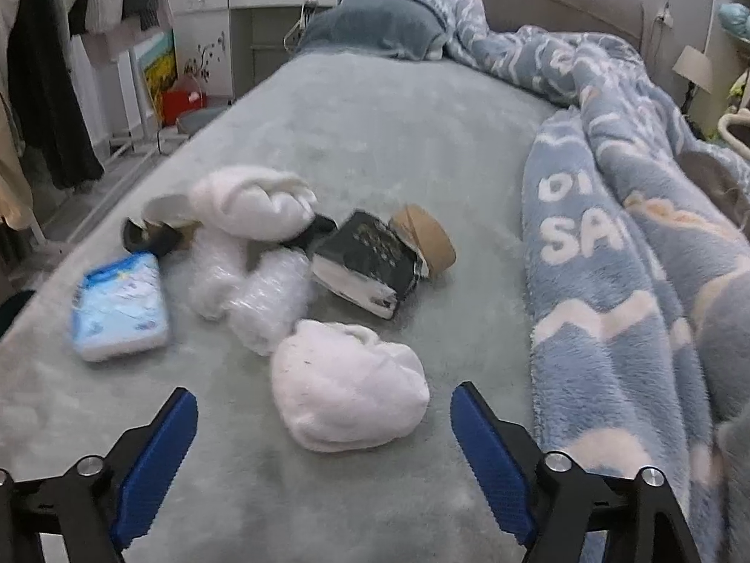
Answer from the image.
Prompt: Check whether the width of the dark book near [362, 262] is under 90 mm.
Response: yes

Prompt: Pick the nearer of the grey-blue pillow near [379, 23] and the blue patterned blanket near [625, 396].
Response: the blue patterned blanket

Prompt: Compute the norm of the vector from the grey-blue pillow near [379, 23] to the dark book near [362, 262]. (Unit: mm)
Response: 923 mm

